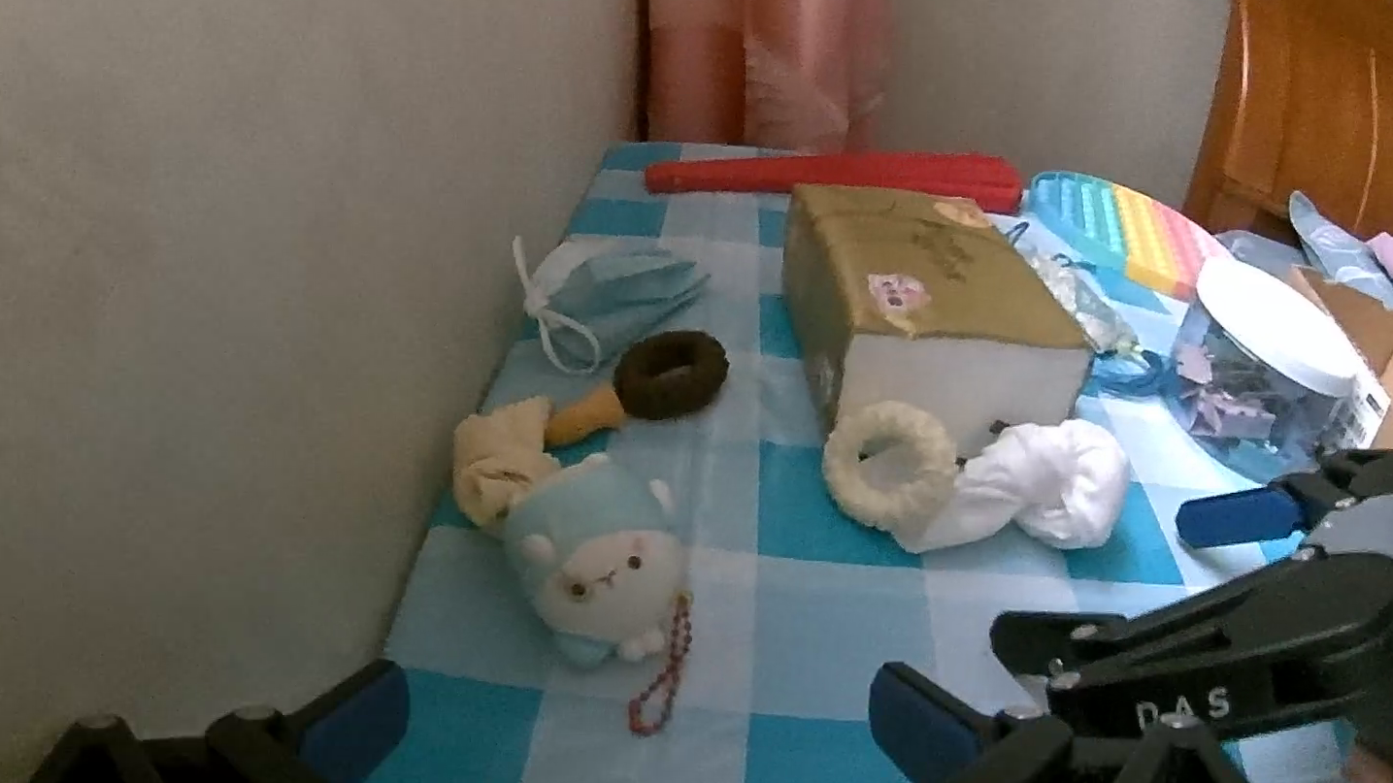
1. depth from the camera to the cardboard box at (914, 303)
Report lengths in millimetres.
225 mm, roughly.
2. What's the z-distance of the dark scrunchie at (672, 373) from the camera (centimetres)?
I'd estimate 28.7 cm.
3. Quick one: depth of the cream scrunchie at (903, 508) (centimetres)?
Around 21.8 cm.
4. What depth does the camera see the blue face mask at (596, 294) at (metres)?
The depth is 0.293 m.
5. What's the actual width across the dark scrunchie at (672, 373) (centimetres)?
4.6 cm or so.
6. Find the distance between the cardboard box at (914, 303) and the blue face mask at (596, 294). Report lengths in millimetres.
Looks like 131 mm.
